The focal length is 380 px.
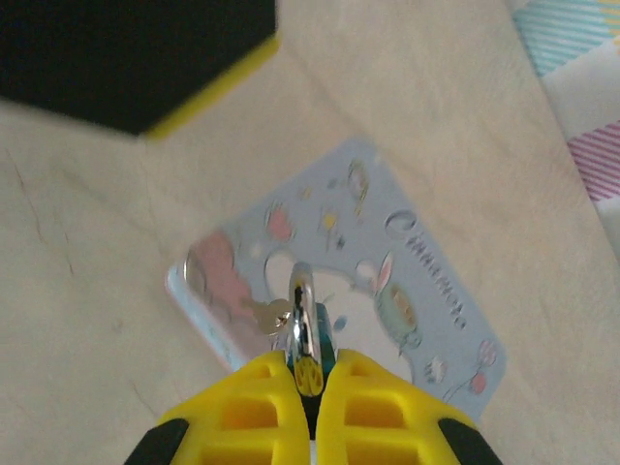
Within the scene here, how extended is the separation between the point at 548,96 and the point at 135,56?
1.829 feet

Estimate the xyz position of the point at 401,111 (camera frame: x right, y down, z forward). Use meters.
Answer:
(0.088, -0.111, 0.347)

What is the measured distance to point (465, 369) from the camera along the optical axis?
220mm

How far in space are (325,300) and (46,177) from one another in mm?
164

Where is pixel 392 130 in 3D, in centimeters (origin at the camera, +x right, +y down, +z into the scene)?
(7.7, -9.2, 33.6)

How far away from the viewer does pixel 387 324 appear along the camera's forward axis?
200 millimetres

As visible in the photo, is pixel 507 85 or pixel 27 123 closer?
pixel 27 123

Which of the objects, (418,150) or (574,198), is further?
(574,198)

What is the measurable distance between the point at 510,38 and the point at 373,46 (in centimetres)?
23.4

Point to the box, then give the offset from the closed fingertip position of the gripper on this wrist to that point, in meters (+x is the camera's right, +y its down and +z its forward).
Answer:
(427, 292), offset (0.068, -0.002, 0.124)

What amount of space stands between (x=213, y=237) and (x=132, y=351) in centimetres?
9.4

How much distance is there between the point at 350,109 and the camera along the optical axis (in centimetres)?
31.7

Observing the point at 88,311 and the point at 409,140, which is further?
the point at 409,140

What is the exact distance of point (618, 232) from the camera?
479 mm

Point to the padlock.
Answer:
(302, 315)

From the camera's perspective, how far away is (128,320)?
210 millimetres

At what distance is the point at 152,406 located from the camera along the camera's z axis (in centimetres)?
20.7

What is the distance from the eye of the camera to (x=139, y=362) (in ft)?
0.684

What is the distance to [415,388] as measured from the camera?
0.072m
